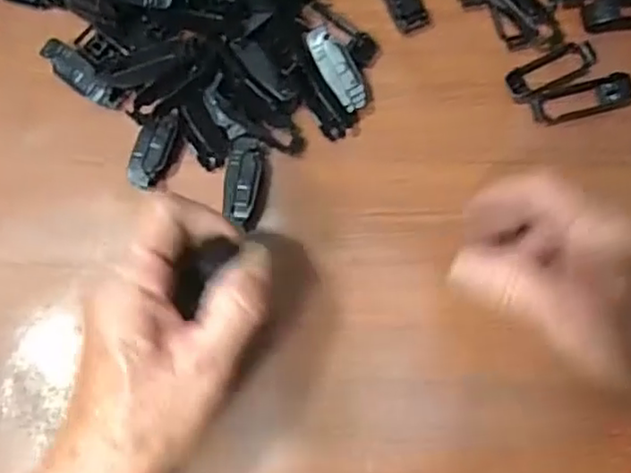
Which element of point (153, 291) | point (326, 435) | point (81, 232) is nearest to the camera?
point (153, 291)

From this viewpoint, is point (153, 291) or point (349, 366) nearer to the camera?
point (153, 291)

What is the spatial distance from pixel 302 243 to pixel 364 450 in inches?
4.42

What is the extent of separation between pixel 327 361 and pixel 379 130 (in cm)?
13.1

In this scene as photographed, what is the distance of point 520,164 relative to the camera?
1.144 ft

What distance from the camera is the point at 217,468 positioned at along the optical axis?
1.079 ft

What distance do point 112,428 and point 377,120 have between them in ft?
0.709

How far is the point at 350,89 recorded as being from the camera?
35.1cm

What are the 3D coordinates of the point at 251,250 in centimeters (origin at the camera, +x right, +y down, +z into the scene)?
(-2.7, 0.6, 27.0)

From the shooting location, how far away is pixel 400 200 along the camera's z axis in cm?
34.8

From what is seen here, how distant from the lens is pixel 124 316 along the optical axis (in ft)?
0.789

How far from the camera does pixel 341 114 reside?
1.148ft

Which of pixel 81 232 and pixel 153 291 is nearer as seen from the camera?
pixel 153 291

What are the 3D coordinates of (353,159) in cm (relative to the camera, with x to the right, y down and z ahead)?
(2.2, -4.3, 36.2)

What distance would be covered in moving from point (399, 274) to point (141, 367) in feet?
0.489

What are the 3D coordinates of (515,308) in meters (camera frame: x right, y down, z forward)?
(0.087, 0.031, 0.279)

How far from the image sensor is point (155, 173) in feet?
1.152

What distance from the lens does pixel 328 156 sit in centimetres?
36.3

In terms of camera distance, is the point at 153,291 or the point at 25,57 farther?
the point at 25,57

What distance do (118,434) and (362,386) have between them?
13.8cm

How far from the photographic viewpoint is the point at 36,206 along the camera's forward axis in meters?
0.373

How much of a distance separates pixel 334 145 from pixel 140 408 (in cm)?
18.7

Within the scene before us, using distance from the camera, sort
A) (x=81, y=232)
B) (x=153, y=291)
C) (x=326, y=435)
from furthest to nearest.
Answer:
(x=81, y=232), (x=326, y=435), (x=153, y=291)
